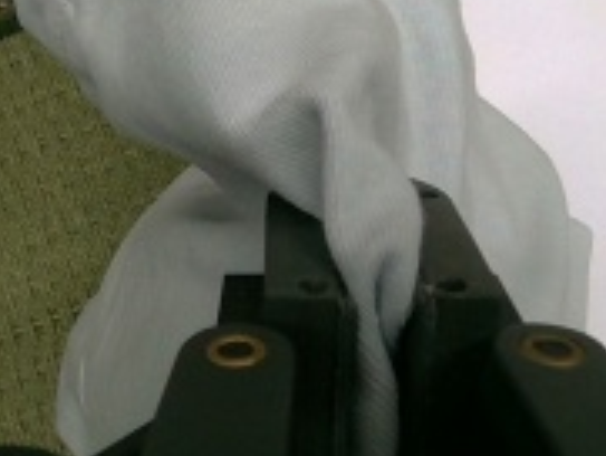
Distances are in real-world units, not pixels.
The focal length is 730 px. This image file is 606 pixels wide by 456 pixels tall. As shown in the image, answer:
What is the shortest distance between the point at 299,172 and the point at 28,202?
1.179 feet

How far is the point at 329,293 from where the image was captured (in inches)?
3.22

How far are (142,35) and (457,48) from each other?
6.0cm

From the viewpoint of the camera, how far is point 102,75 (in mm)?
126

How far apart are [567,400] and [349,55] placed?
5.4 cm

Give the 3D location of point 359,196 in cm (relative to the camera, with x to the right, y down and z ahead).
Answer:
(0.7, -0.4, 9.0)

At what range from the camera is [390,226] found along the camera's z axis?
0.09m

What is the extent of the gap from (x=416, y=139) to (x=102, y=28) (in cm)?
5.9

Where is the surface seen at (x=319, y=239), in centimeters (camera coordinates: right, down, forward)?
(0.2, 0.1, 9.4)

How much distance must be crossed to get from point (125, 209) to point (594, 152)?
29.0 cm

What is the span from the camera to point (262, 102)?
9.6cm

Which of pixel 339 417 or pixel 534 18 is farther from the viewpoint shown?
pixel 534 18

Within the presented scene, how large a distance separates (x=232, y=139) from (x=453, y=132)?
53 millimetres

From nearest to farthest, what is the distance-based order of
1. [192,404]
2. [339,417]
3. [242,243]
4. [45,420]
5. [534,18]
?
[192,404], [339,417], [242,243], [45,420], [534,18]

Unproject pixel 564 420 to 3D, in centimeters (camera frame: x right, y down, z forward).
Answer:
(2.3, 1.7, 6.4)

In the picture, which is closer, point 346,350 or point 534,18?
point 346,350

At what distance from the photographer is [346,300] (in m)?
0.08

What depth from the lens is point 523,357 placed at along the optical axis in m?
0.07

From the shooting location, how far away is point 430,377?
8.3 cm

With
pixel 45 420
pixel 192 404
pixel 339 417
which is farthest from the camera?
pixel 45 420

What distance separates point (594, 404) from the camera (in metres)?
0.07

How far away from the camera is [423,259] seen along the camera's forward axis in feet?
0.29
